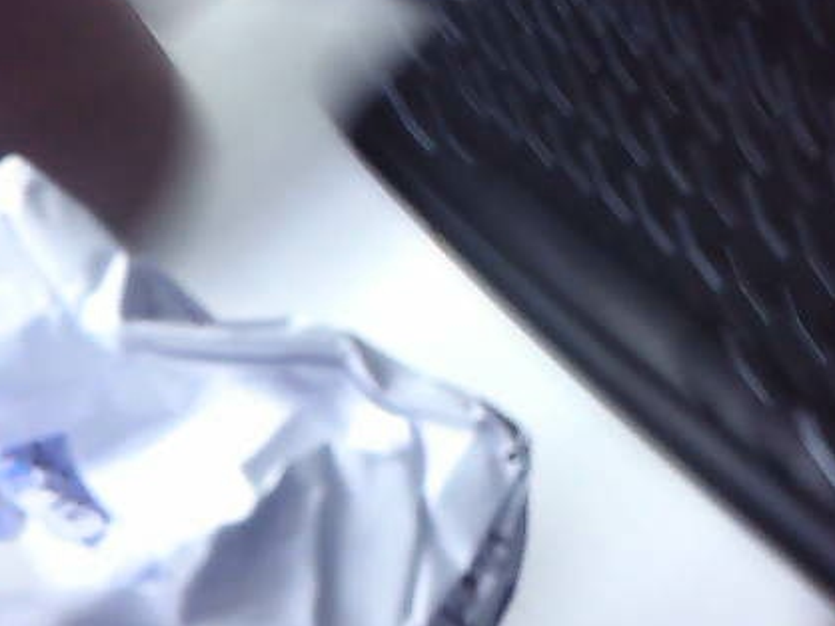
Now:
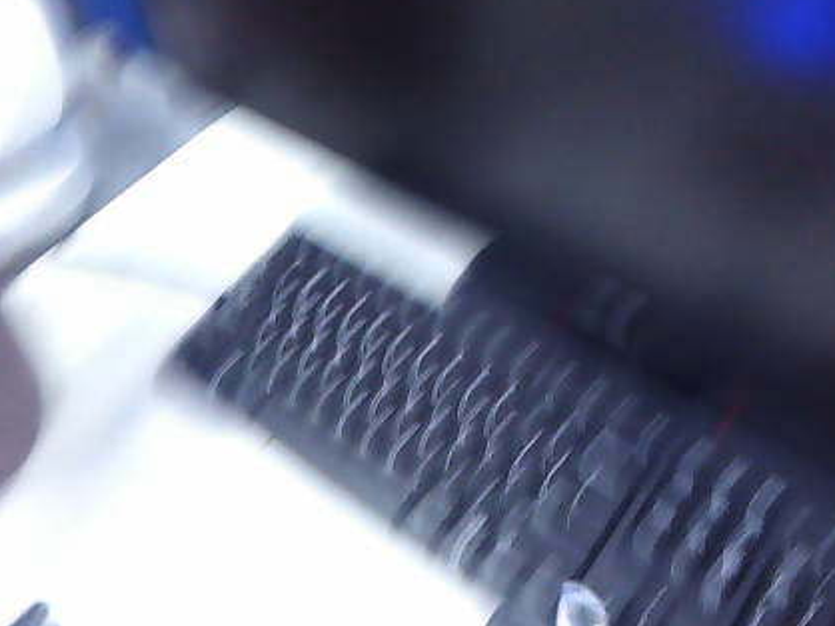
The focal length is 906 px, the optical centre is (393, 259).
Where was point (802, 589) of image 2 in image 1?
out of view
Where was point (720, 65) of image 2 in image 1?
out of view
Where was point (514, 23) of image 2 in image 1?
out of view
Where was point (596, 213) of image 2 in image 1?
out of view
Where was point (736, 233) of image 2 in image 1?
out of view
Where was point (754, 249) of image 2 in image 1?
out of view
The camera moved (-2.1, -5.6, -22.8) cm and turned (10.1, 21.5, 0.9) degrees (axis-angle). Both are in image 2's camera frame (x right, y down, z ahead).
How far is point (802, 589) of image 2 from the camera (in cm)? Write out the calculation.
Match in image 1: out of view, so can't triangulate
Estimated depth ≈ 45.3 cm
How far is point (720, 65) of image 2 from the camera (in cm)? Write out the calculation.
Match in image 1: out of view, so can't triangulate
Estimated depth ≈ 31.6 cm
